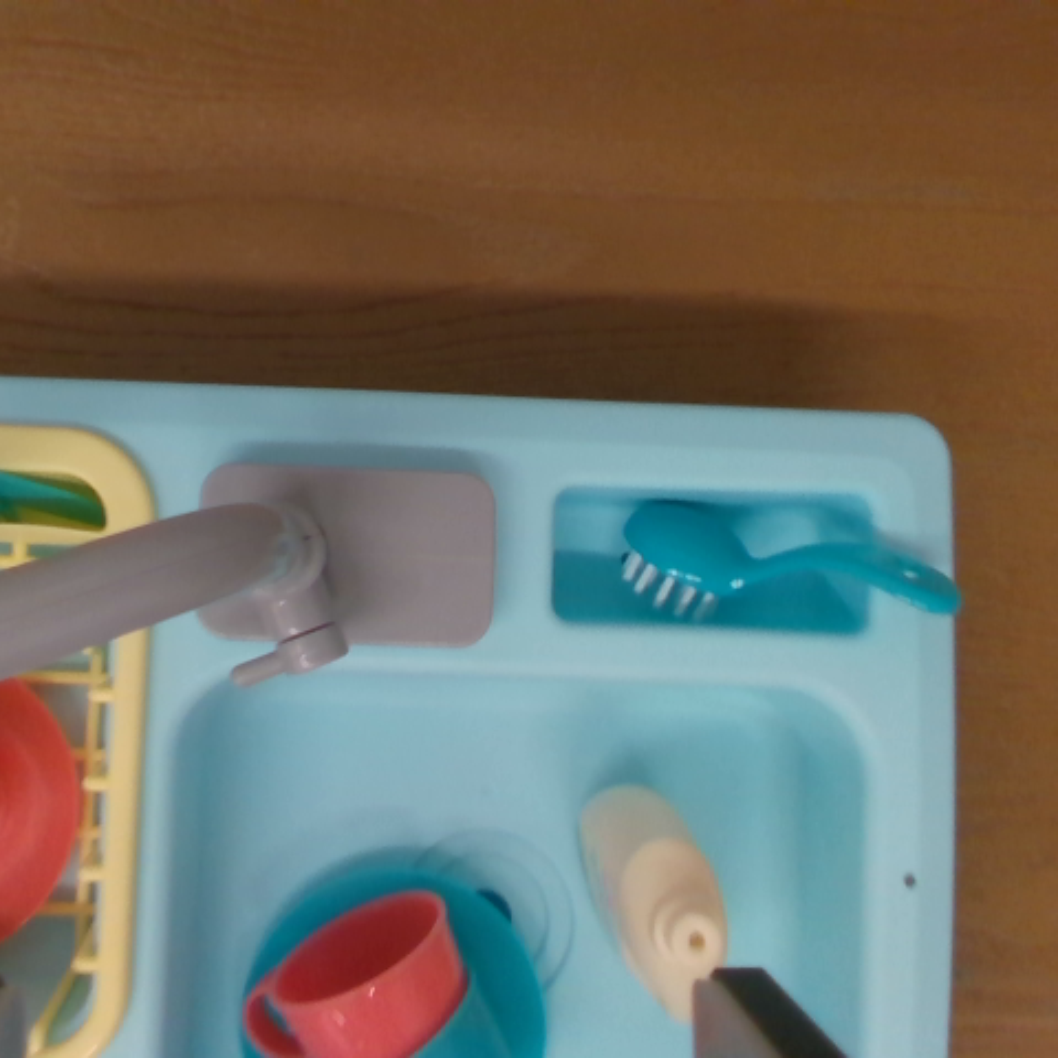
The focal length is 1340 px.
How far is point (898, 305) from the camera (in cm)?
49.5
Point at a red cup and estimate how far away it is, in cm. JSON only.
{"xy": [375, 981], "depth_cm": 38.5}
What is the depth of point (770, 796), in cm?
45.1
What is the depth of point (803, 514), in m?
0.419
